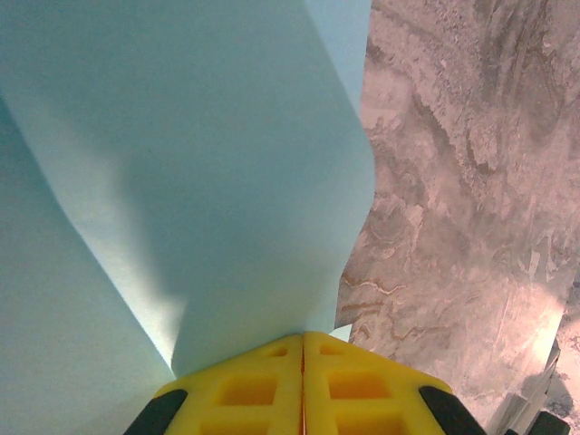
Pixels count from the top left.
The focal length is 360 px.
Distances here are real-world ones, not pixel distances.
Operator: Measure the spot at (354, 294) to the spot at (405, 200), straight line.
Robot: 3.3 cm
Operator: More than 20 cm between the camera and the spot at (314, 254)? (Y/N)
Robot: N
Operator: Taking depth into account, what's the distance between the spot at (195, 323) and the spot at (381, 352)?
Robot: 8.2 cm
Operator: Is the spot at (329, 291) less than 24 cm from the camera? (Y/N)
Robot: Y
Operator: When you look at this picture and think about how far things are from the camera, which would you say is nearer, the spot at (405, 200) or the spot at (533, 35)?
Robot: The spot at (405, 200)
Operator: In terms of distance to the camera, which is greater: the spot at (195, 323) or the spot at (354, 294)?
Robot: The spot at (354, 294)
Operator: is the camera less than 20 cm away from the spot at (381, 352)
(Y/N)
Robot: Y
